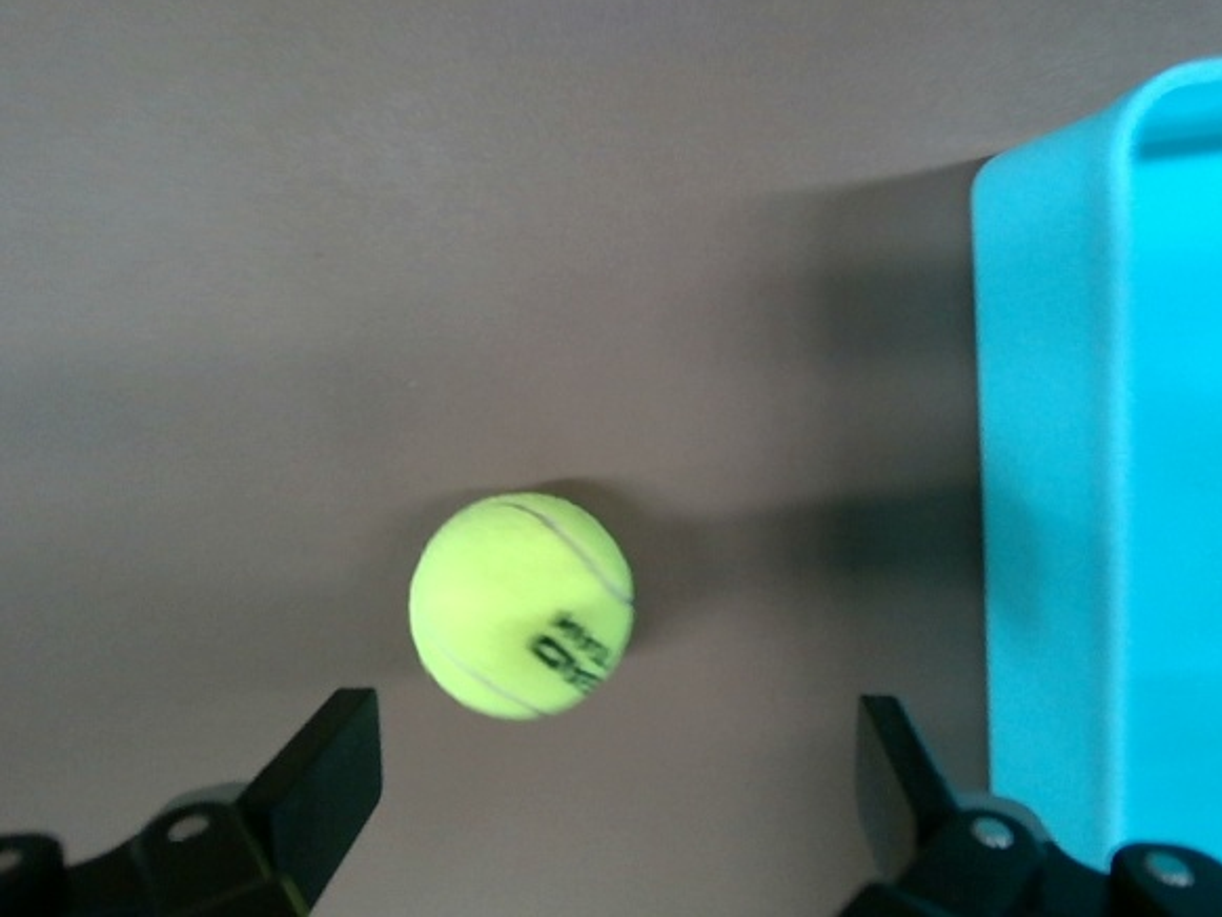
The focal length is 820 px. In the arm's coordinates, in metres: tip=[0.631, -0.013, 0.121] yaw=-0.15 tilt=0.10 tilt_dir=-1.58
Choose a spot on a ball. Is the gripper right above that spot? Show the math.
Ball: at (522, 604)
Going straight down, the gripper lands at: (635, 561)
Gap right in the image: about -0.029 m
Gap up in the image: about 0.000 m
Image right, in the arm's axes = (cos(yaw), sin(yaw)) = (cos(-0.15), sin(-0.15)) = (0.989, -0.149)
Image up, in the arm's axes = (-sin(yaw), cos(yaw)) = (0.149, 0.989)
Move = gap right * image right + gap up * image up = -0.029 * (0.989, -0.149) + 0.000 * (0.149, 0.989) = (-0.029, 0.004) m
Goal = tip + move = (0.631, -0.013) + (-0.029, 0.004) = (0.602, -0.009) m
Distance to move = sqrt((-0.029)^2 + 0.004^2) = 0.029 m
Lined up (within 0.02 m)? 0.029 >= 0.02, so no
